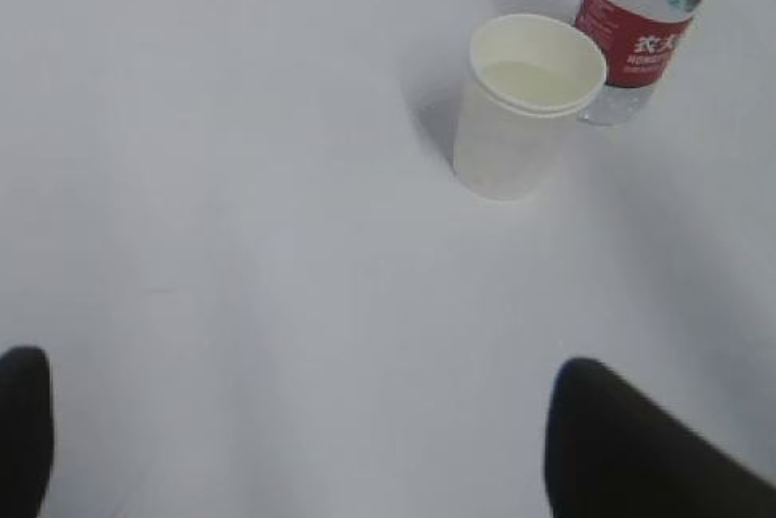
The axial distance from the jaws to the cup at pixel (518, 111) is 0.290 metres.
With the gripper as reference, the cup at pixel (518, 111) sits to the right.
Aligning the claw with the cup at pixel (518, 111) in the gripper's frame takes 0.111 metres to the right and 0.039 metres down.
